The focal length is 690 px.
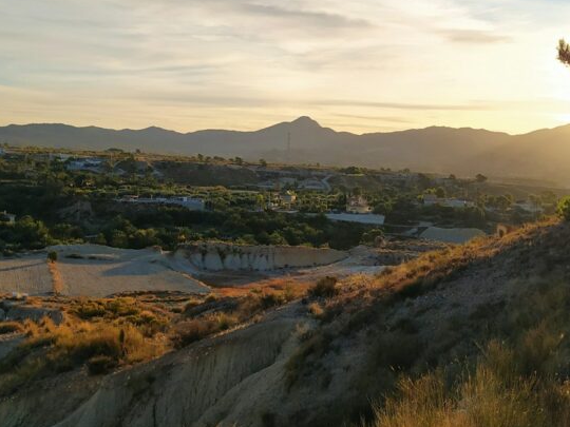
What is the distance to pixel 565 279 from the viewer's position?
52.8 ft

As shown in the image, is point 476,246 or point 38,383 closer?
point 38,383

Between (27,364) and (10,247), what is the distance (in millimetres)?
42648

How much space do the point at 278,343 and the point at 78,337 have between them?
7.38 metres

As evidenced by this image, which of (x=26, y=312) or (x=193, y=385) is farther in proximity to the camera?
(x=26, y=312)

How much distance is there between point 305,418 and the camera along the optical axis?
12.9 meters

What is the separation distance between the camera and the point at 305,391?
14.1m

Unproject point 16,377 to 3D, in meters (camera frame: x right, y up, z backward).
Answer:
(-8.03, -4.88, -21.07)

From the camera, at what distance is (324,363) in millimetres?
15107

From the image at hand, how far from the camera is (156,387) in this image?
56.8ft

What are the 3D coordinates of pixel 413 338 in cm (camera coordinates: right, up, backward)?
(271, -263, -1478)

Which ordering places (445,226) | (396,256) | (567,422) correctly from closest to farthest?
(567,422)
(396,256)
(445,226)

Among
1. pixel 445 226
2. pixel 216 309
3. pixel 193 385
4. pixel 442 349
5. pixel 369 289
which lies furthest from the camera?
pixel 445 226

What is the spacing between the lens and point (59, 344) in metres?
21.9

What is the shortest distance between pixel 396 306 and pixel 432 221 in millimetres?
63994

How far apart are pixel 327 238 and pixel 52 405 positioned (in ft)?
178

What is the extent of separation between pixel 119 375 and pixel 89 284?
3093 centimetres

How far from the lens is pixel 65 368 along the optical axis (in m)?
20.6

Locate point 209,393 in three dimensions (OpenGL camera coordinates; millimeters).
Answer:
(-1813, -4303, -16949)

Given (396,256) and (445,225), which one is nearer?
(396,256)

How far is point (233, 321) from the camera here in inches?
894

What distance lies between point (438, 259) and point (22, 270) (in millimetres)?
36774

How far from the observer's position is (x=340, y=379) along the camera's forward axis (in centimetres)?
1409
